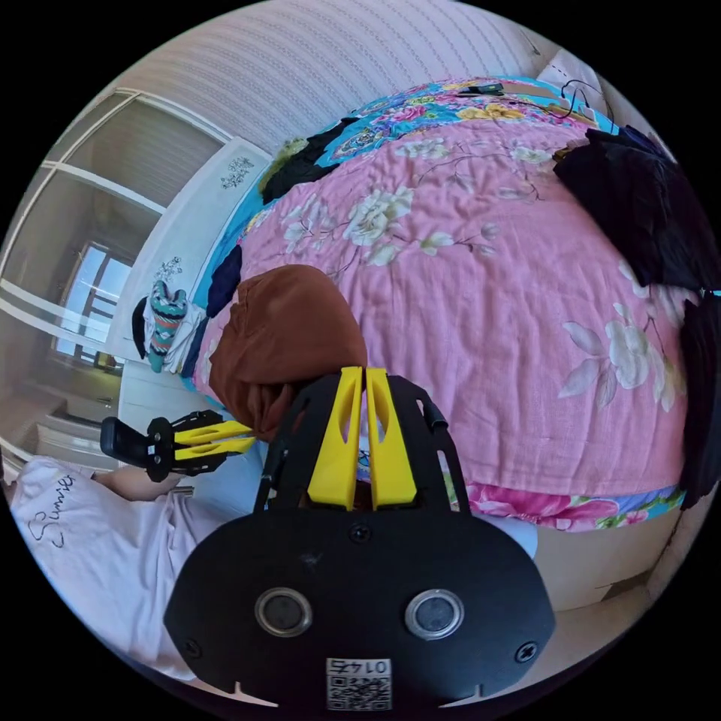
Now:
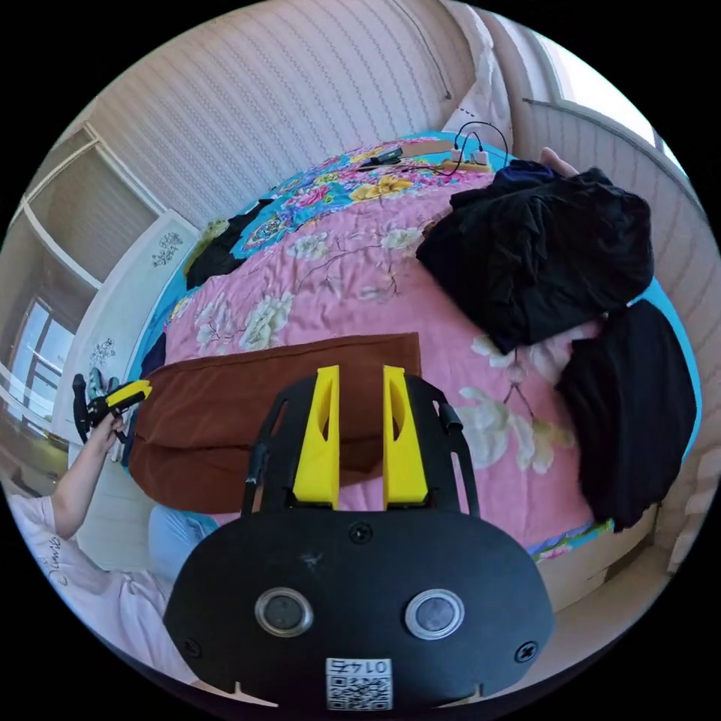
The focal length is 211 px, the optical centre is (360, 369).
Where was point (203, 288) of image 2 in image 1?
[285, 197]
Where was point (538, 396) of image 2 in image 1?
[666, 336]
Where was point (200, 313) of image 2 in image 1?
[285, 216]
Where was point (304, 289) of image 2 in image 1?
[427, 183]
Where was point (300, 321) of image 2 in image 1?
[427, 210]
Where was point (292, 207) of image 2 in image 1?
[386, 122]
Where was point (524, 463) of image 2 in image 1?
[657, 396]
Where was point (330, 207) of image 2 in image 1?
[436, 121]
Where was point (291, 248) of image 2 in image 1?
[400, 149]
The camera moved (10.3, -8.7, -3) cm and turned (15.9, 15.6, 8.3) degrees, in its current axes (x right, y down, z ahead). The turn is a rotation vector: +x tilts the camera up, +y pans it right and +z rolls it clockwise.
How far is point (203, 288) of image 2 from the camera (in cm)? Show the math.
In image 1: (285, 197)
Lens distortion: too large to triangulate
Estimated depth ≈ 66.7 cm
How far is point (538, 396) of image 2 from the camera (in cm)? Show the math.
In image 1: (666, 336)
Lens distortion: too large to triangulate
Estimated depth ≈ 19.8 cm
